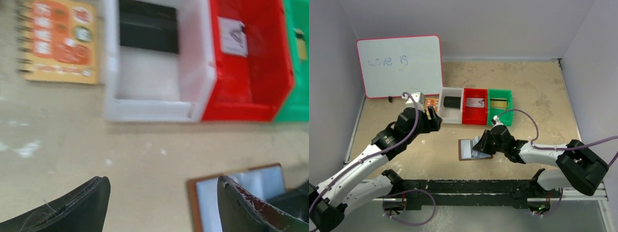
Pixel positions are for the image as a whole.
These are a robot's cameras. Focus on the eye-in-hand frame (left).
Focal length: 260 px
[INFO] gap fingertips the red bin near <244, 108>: 23 cm
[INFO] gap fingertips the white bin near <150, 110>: 16 cm
